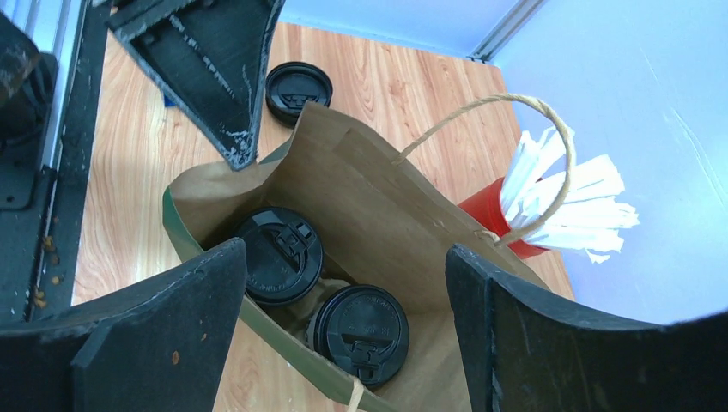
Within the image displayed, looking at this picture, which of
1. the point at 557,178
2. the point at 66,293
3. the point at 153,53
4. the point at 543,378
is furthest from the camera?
the point at 557,178

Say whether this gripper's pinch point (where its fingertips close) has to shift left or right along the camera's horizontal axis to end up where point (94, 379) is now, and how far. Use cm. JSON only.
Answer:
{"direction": "left", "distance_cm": 4.2}

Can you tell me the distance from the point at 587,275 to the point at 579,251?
0.296 metres

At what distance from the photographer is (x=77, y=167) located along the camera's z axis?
422 millimetres

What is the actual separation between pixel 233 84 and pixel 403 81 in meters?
0.529

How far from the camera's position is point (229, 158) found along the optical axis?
198mm

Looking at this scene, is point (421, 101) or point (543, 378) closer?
point (543, 378)

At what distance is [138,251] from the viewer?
0.403 m

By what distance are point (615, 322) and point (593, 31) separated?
71.1 cm

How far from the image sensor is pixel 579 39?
0.632 meters

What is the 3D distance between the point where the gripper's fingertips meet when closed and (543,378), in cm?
9.2

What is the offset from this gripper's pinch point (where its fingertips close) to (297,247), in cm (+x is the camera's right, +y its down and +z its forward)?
(-4.7, 1.9, 16.0)

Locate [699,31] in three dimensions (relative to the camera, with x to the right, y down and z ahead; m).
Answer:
(0.446, -0.227, 0.482)

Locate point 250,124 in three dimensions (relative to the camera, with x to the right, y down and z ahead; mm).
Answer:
(-57, -41, 192)

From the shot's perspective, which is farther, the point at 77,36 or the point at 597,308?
the point at 597,308

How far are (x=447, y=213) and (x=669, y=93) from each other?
0.472 m

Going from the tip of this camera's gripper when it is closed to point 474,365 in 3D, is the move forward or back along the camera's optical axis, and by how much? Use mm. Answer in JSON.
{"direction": "back", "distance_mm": 40}

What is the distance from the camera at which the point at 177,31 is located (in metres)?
0.158

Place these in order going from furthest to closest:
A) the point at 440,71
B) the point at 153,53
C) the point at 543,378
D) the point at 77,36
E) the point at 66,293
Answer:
the point at 440,71 → the point at 77,36 → the point at 66,293 → the point at 153,53 → the point at 543,378

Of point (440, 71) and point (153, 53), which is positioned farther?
point (440, 71)

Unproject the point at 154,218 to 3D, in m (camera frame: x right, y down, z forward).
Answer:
(-0.237, 0.017, 0.421)

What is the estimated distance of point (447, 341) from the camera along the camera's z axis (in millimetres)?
303

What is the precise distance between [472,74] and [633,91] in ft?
0.939

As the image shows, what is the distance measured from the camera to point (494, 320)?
9.2 cm

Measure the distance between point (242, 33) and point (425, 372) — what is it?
26.8 centimetres

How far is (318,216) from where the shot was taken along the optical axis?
34.1cm

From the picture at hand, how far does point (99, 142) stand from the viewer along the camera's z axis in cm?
42.9
